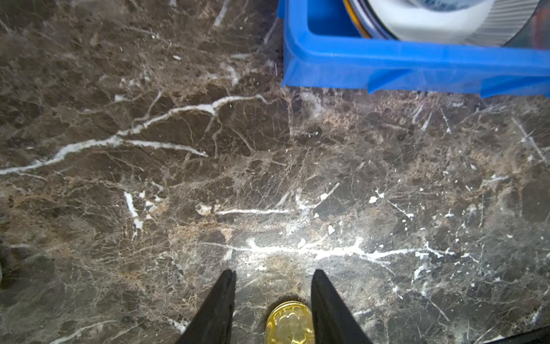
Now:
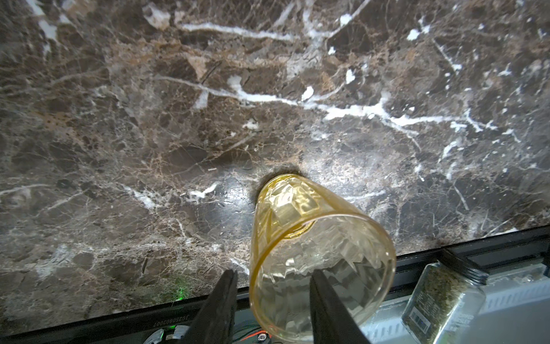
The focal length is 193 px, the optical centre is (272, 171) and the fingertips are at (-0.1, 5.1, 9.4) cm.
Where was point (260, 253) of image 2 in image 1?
out of view
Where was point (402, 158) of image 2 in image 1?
[380, 282]
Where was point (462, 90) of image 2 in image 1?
[418, 230]
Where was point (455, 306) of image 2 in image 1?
out of view
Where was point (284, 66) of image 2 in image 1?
[284, 228]
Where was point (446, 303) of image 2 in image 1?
out of view
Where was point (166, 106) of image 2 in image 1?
[204, 260]
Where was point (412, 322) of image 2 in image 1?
out of view
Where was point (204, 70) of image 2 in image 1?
[230, 236]
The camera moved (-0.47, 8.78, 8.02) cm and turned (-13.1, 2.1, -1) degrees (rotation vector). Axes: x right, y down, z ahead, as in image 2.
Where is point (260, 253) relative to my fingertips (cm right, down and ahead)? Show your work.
In image 1: out of view, so can't triangulate
Estimated depth ~ 8.8 cm
Right of the camera ~ -0.5 cm
Down from the camera ~ 3.5 cm
Offset = (right, down, depth) - fingertips = (-0.5, 3.5, 8.8) - (-0.1, 5.1, 9.4) = (-0.4, -1.6, -0.6) cm
Between the fingers? maybe
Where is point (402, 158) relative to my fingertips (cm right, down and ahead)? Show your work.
In image 1: (380, 282)
Lens distortion: small, but non-square pixels can throw off triangulation
Estimated depth ~ 19.7 cm
Right of the camera = (x - centre x) * depth / focal length = (402 - 272) * 19.7 / 193 = 13.3 cm
Down from the camera = (y - centre y) * depth / focal length = (158 - 171) * 19.7 / 193 = -1.3 cm
Offset = (right, down, depth) - fingertips = (13.3, -1.3, 19.7) - (-0.1, 5.1, 9.4) = (13.4, -6.4, 10.3) cm
Between the fingers? no
